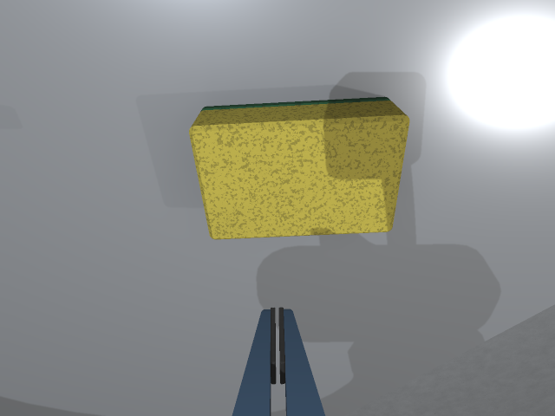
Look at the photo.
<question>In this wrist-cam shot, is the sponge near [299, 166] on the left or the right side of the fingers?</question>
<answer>Looks like right.</answer>
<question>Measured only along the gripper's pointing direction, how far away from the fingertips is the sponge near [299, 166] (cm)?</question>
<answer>About 8.3cm along the axis.</answer>
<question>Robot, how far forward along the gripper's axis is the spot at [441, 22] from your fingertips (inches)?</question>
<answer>4.6in more.</answer>
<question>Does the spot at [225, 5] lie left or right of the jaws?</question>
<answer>Left, as far as I can tell.</answer>
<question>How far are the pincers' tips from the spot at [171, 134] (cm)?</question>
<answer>It's 13.0cm.</answer>
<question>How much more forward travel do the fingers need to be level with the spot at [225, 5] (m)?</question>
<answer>Roughly 0.117m.</answer>
